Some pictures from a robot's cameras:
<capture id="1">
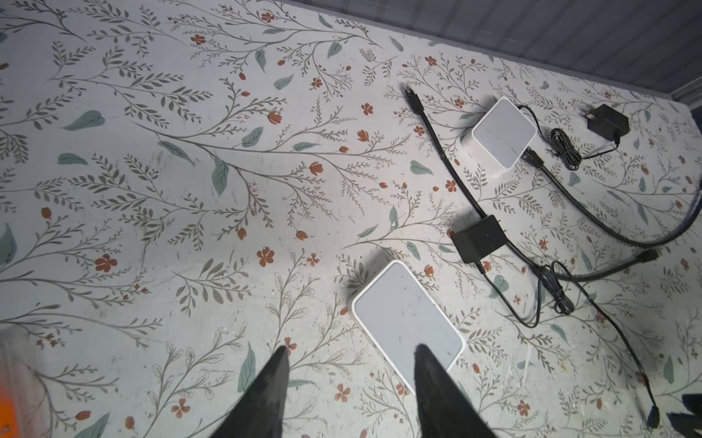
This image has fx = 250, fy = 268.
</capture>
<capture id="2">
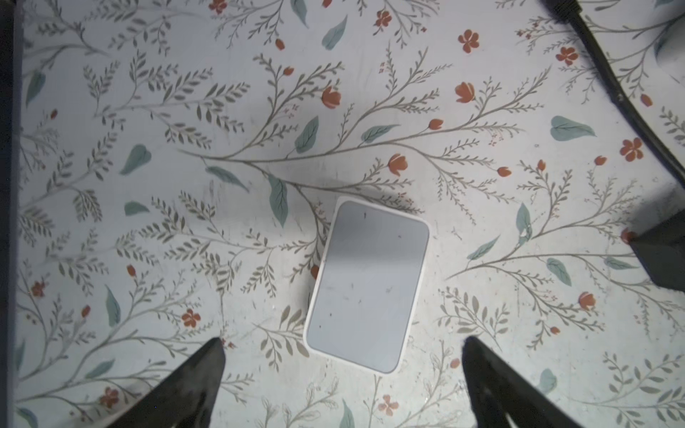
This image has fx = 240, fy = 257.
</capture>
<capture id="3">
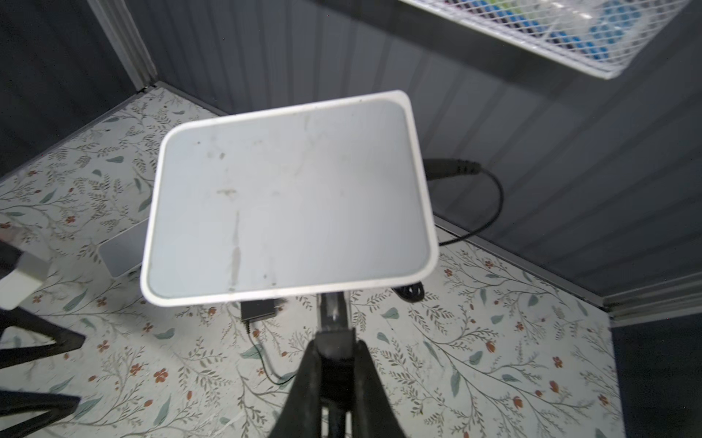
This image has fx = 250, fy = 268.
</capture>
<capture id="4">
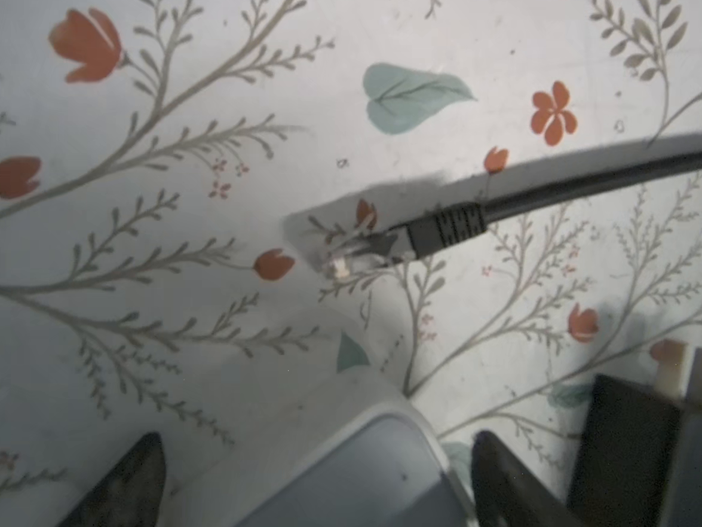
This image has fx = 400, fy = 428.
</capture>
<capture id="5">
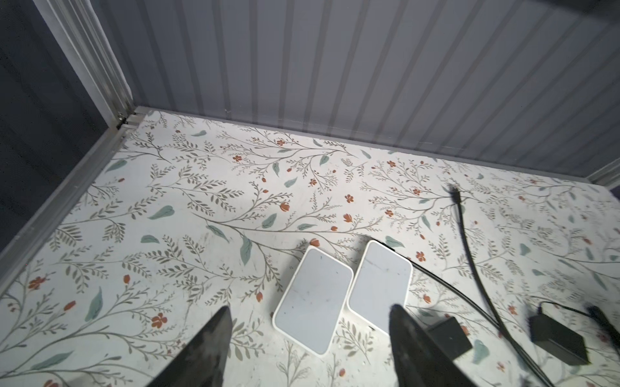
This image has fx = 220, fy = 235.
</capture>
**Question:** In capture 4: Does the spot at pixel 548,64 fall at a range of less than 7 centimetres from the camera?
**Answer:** Nope.

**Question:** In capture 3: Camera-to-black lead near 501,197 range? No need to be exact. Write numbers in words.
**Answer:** Forty-four centimetres.

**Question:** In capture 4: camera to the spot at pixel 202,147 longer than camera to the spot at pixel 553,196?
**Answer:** Nope.

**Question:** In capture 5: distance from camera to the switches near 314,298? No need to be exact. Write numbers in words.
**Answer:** Twenty-six centimetres.

